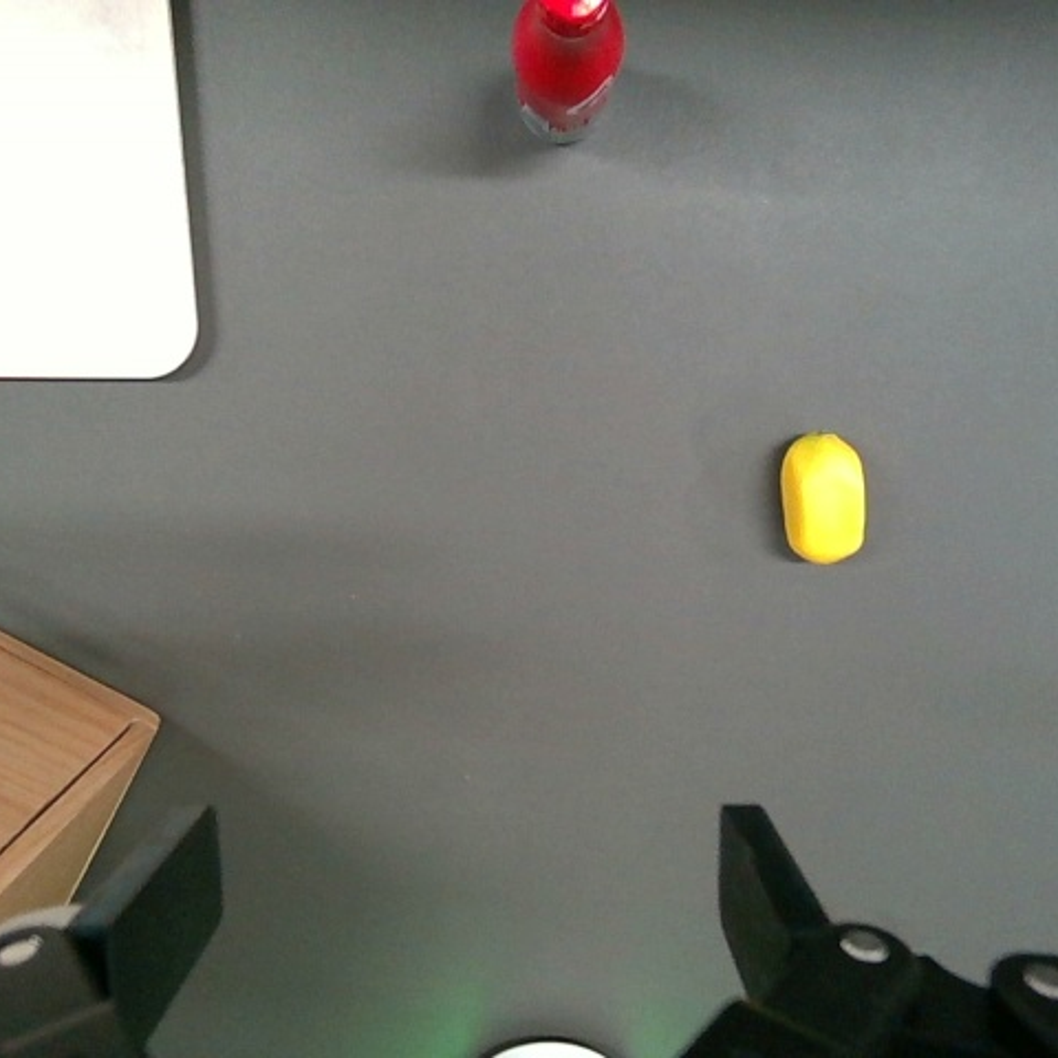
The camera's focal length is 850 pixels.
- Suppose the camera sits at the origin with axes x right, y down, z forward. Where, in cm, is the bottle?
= (2.3, -20.0, 34.6)
